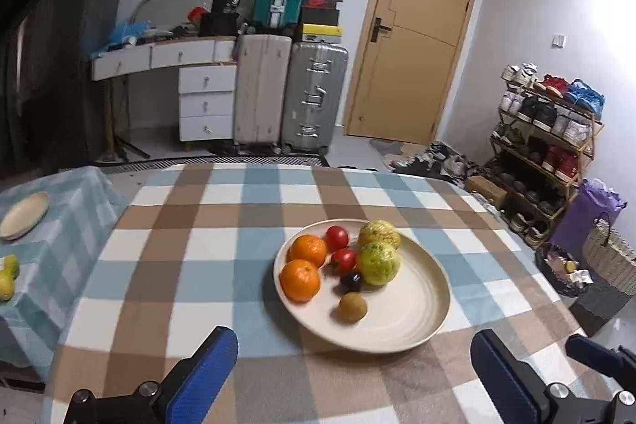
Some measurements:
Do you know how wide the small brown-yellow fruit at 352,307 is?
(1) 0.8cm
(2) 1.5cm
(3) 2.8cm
3
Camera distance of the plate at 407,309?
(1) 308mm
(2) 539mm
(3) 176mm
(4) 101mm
1
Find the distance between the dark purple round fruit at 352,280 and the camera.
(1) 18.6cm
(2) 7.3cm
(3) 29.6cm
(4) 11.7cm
3
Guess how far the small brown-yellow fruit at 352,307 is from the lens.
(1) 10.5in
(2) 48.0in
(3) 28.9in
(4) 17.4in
1
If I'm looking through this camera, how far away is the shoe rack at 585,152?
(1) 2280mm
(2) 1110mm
2
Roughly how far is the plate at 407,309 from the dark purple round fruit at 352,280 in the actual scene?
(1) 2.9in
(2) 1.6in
1
